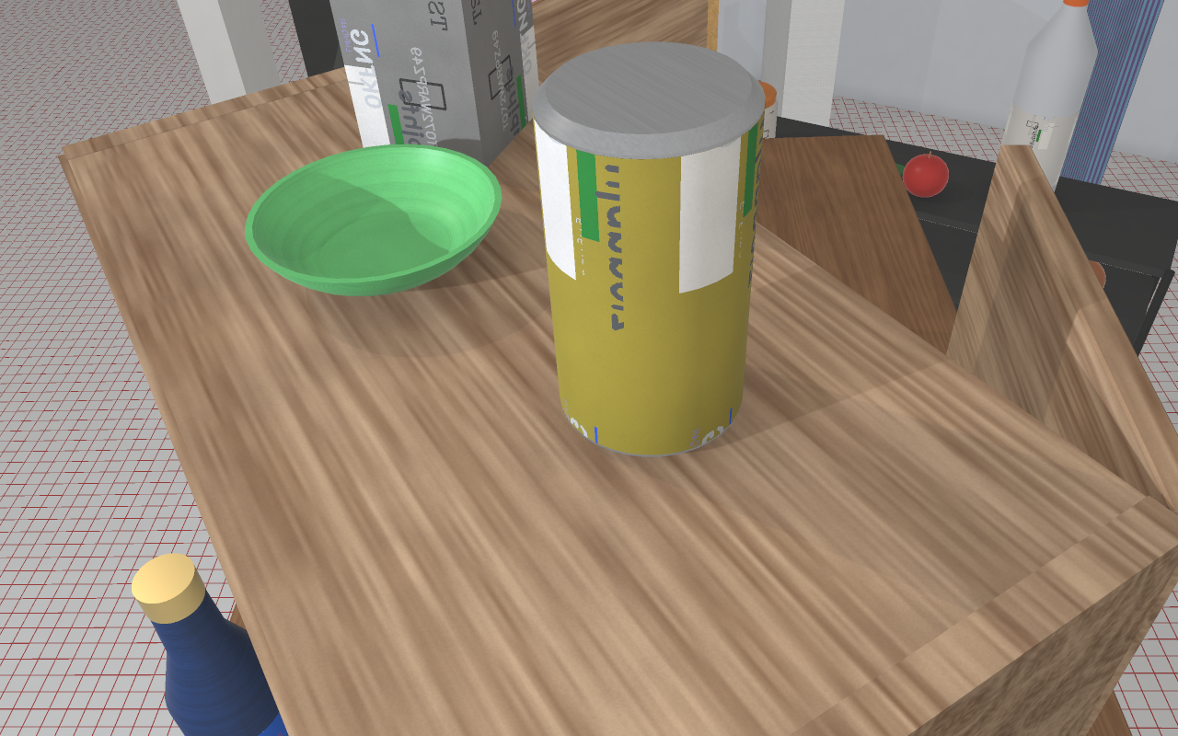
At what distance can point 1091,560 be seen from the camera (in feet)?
0.948

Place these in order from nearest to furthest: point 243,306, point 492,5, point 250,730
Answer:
point 243,306 → point 492,5 → point 250,730

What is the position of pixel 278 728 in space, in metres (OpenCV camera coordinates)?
(-0.176, 0.204, 0.545)

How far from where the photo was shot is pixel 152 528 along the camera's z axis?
6.345 ft

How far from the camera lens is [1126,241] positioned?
135.1 centimetres

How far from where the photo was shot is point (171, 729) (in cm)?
160.6

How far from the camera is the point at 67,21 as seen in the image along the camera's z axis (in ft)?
13.184

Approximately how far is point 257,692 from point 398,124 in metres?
0.312

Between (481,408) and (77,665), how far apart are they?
168.8cm

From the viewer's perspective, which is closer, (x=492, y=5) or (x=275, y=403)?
(x=275, y=403)

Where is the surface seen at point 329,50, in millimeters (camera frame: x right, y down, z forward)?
(-897, -1097, 3319)

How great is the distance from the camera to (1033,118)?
1322 millimetres

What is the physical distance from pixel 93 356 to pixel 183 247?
2169mm

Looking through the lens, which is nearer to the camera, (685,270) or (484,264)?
(685,270)

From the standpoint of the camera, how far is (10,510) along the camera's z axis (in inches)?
78.35

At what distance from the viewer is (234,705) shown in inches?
20.18

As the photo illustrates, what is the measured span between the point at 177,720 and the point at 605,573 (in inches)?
13.43
